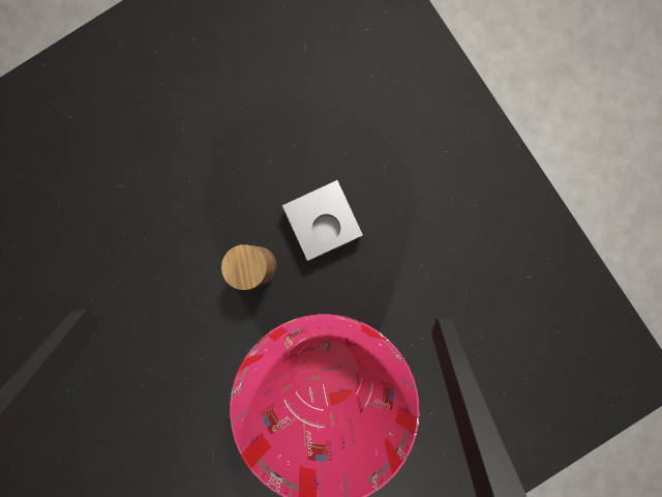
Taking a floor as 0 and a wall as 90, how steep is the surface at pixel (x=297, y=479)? Roughly 68°.
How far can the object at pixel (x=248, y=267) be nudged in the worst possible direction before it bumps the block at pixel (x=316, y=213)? Roughly 0.035 m.
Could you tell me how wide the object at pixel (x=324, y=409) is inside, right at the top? Roughly 0.163 m.
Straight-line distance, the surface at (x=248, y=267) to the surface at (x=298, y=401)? Roughly 0.164 m.
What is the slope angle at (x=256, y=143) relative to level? Roughly 0°.
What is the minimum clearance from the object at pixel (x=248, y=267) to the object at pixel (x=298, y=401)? Roughly 0.050 m.
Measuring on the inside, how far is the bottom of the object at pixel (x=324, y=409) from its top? Roughly 0.085 m.
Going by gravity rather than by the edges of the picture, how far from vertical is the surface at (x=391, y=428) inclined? Roughly 26°.
